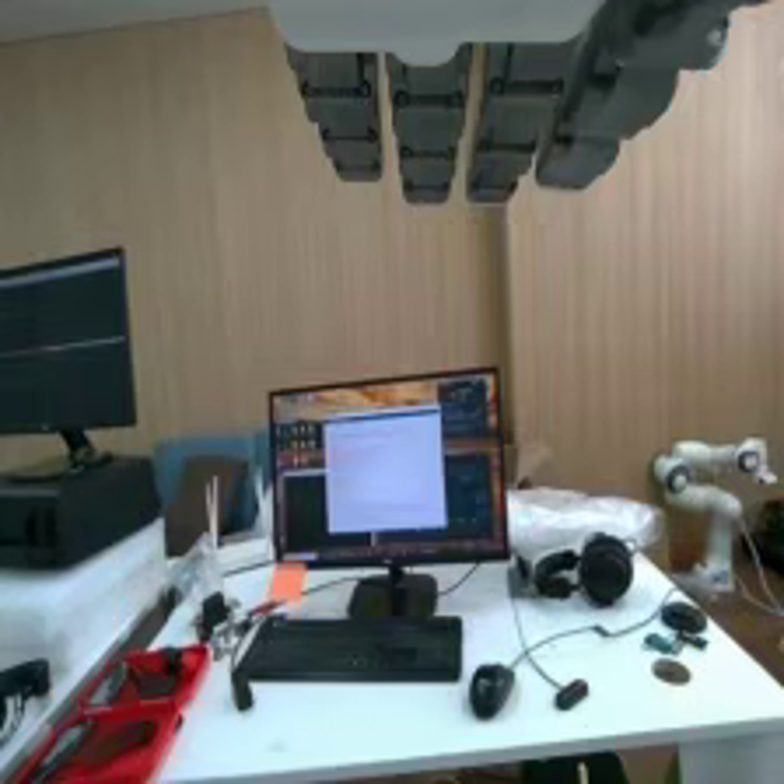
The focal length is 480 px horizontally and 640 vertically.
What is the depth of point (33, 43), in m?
2.811
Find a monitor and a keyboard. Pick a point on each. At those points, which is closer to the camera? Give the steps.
Monitor: pixel (393, 474), depth: about 109.8 cm
Keyboard: pixel (397, 649), depth: about 93.9 cm
Comparison: 93.9 < 109.8
Closer to the camera: keyboard
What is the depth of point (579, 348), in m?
2.621
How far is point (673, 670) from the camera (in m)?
0.830
